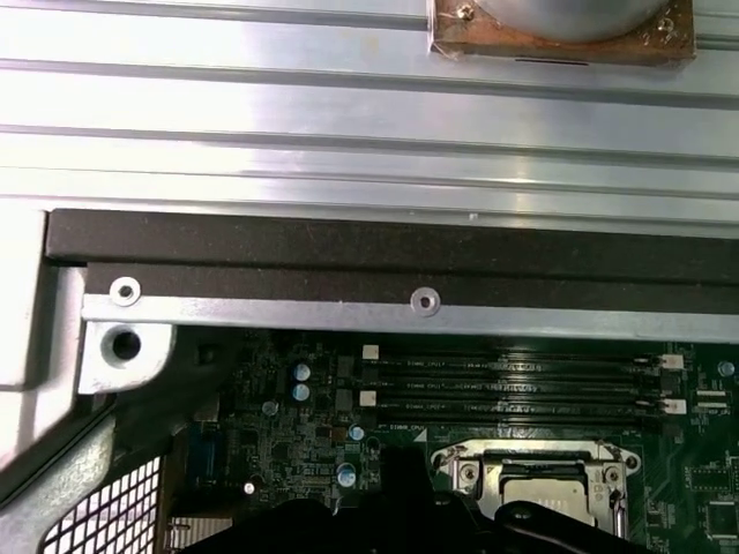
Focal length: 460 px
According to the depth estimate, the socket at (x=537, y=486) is 8.2 inches from the camera.
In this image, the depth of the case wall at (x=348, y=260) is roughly 3.0 inches.
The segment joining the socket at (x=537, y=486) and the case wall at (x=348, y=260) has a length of 7.2 inches.
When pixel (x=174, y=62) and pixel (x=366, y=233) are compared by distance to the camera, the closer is pixel (x=366, y=233).
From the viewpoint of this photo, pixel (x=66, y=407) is 3.0 inches away.
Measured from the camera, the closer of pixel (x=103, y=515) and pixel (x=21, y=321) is pixel (x=21, y=321).
